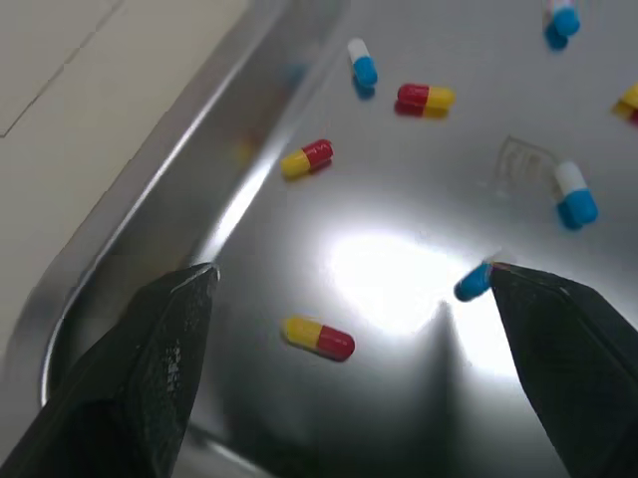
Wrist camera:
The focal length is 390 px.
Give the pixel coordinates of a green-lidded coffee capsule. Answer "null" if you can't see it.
null
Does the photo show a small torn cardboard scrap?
Nope.
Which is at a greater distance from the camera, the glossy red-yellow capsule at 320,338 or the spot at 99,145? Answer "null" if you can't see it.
spot at 99,145
